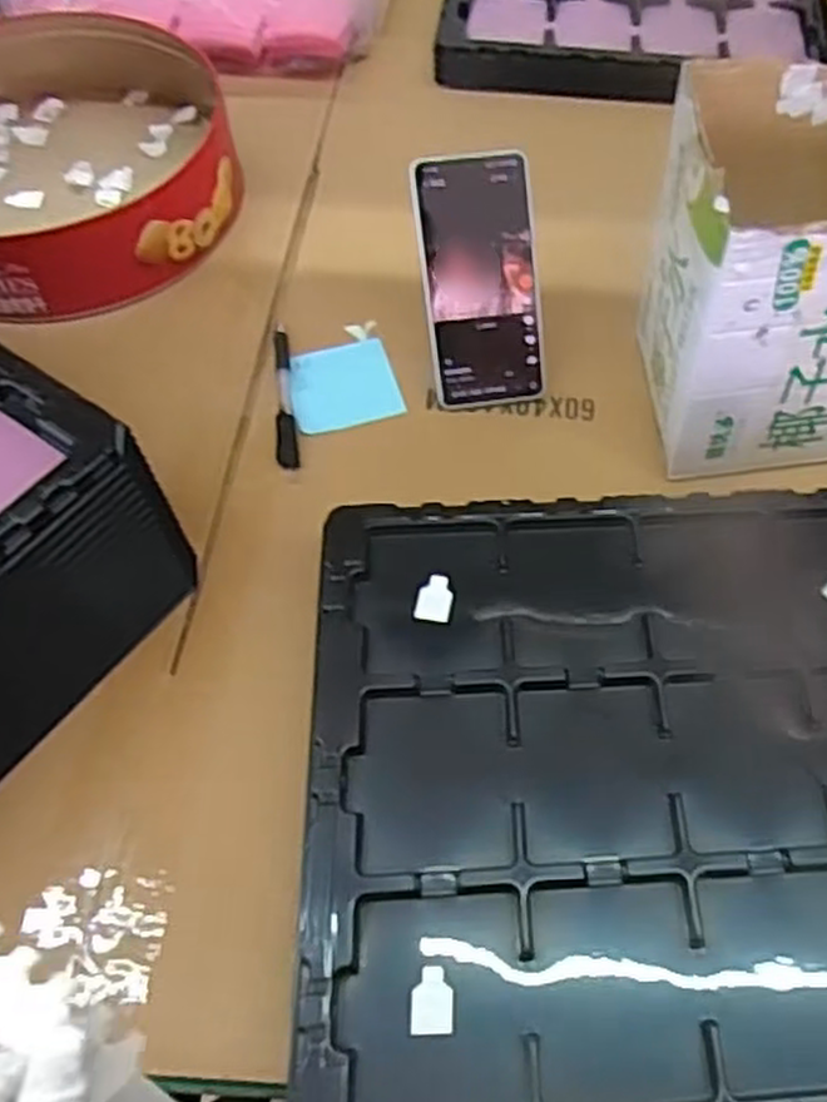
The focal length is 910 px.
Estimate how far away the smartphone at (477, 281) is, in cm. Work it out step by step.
Opposite edges: (467, 155), (494, 406)
Actual size across the view ~ 17.4 cm
Size in the image = sqrt((494 - 467)**2 + (406 - 155)**2) = 252 px
Depth = focal length * actual size / size in the image = 910 * 17.4 / 252 = 62.8 cm
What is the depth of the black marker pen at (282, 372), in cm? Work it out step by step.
Opposite edges: (285, 331), (288, 471)
Actual size across the view ~ 10.0 cm
Size in the image = sqrt((288 - 285)**2 + (471 - 331)**2) = 140 px
Depth = focal length * actual size / size in the image = 910 * 10.0 / 140 = 65.0 cm
